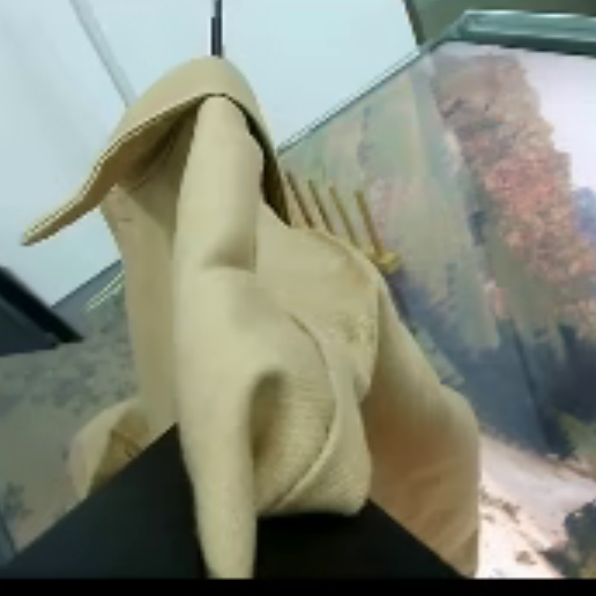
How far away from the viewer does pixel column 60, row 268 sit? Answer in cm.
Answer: Seen from the camera, pixel column 60, row 268 lies at a depth of 109 centimetres.
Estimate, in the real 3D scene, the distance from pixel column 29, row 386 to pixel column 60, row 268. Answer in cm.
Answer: Taking depth into account, pixel column 29, row 386 and pixel column 60, row 268 are 22 centimetres apart.
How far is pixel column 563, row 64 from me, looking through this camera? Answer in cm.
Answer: In camera coordinates, pixel column 563, row 64 has a depth of 102 centimetres.
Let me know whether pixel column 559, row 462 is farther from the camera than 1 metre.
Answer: no
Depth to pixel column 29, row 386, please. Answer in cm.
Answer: In this image, the depth of pixel column 29, row 386 is roughly 93 centimetres.
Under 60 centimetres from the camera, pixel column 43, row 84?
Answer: no
